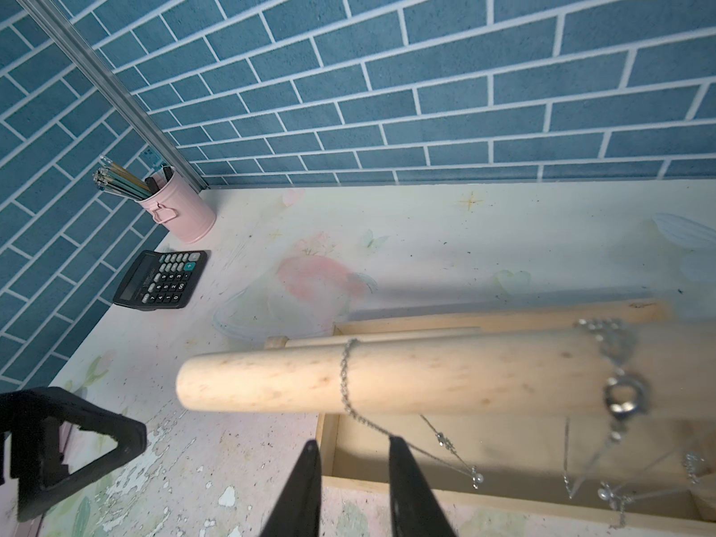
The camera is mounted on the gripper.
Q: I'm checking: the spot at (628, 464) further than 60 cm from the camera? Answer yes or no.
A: No
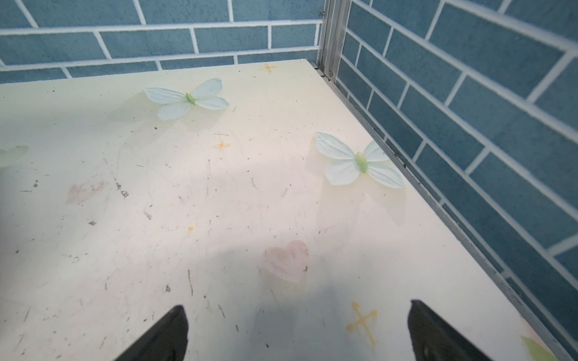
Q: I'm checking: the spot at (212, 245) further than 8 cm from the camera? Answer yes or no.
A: Yes
